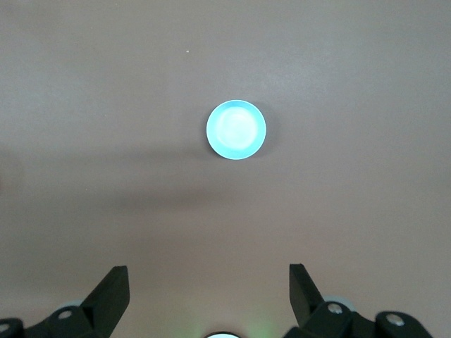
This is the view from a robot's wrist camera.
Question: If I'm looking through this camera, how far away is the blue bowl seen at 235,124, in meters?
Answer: 0.589 m.

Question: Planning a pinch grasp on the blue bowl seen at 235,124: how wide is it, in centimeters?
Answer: 12.4 cm.

